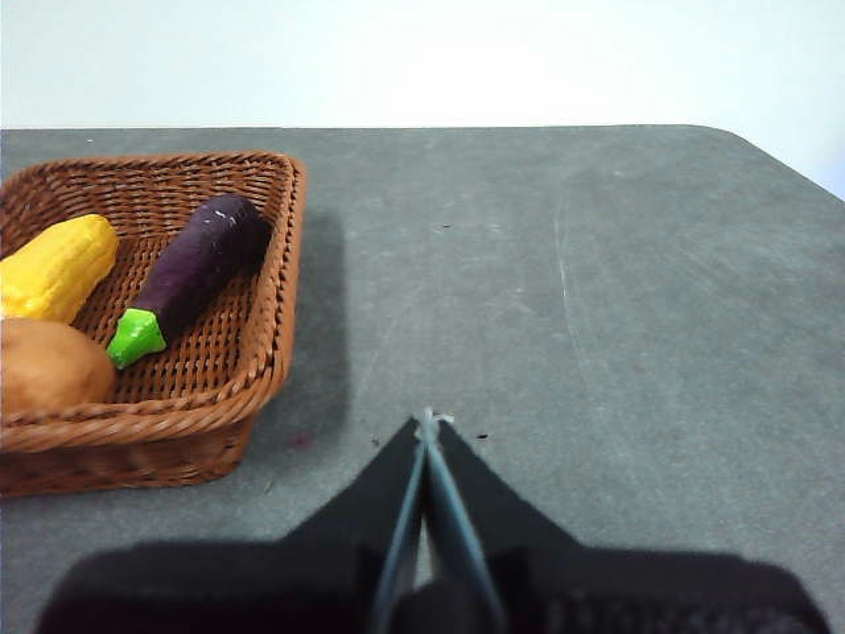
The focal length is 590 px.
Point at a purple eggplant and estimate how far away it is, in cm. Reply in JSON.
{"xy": [225, 238], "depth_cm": 37.4}
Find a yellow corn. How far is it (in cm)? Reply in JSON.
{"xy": [48, 278], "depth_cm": 32.1}
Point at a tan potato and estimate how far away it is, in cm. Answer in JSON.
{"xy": [54, 369], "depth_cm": 23.9}
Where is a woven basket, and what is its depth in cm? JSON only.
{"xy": [174, 423], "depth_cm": 21.7}
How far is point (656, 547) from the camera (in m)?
0.241
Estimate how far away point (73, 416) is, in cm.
21.7
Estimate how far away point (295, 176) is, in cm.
41.3
